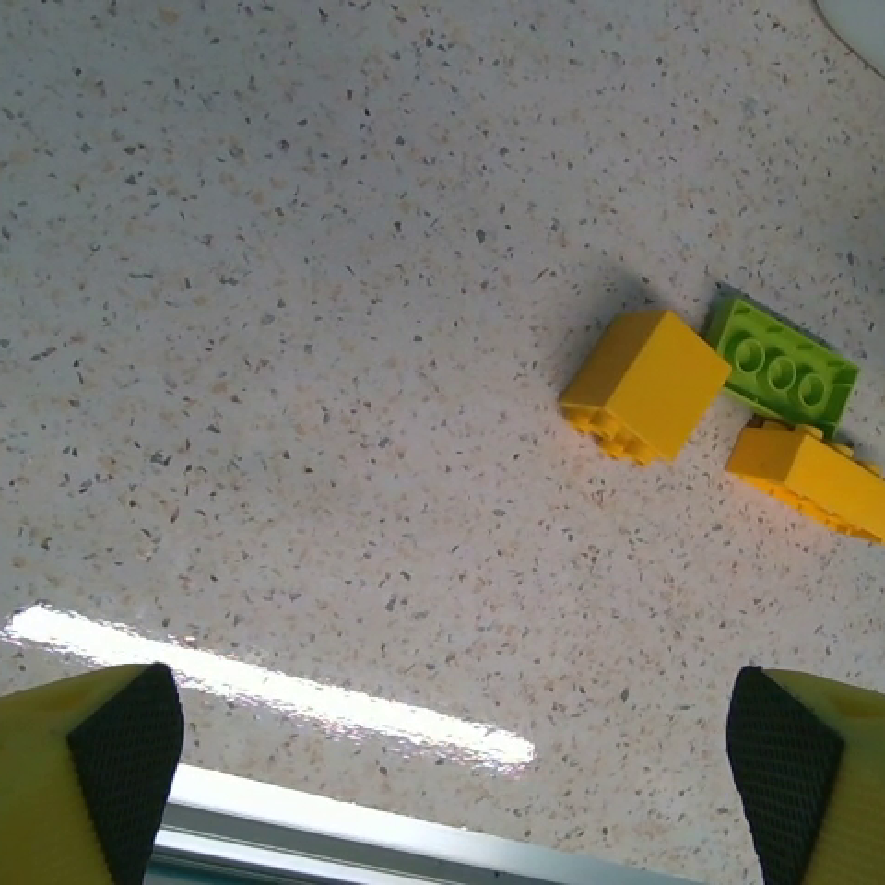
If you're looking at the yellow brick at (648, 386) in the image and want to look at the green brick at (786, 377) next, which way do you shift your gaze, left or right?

right

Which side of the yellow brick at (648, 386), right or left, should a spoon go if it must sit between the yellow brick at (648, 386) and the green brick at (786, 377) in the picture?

right

